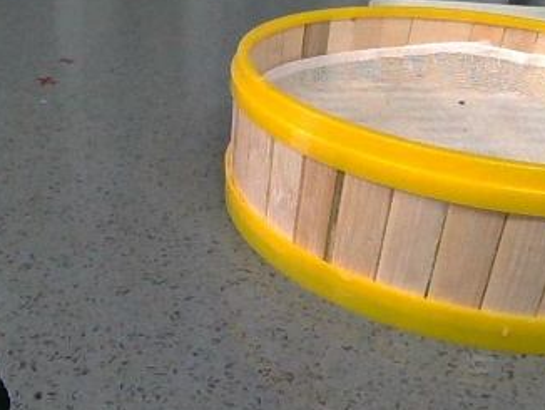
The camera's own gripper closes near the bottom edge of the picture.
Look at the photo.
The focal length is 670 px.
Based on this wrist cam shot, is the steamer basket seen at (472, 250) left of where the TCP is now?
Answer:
No.
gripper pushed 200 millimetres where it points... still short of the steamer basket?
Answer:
No.
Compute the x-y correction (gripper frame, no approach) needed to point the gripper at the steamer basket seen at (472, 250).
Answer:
Right: 72 millimetres, down: 36 millimetres.
